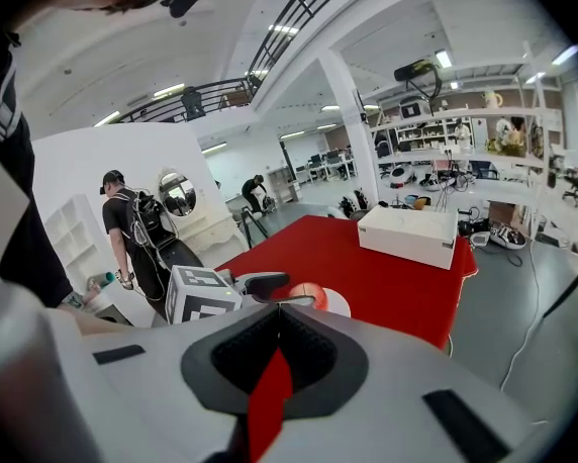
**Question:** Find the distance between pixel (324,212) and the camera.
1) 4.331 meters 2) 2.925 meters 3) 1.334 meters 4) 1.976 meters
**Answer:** 2

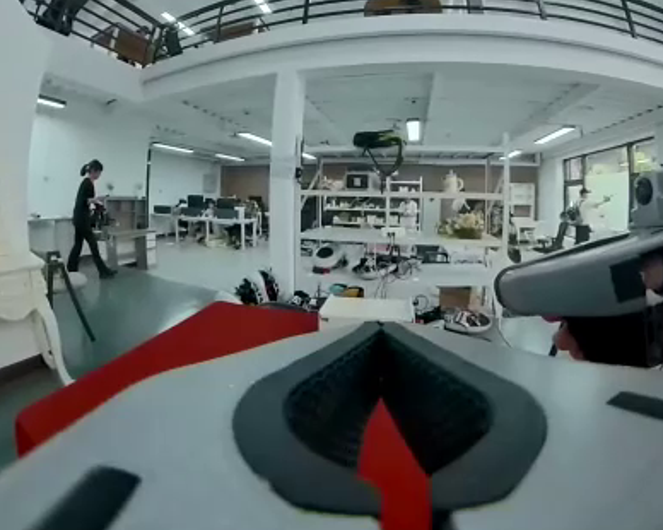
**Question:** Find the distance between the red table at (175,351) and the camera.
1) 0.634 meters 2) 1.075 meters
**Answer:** 1

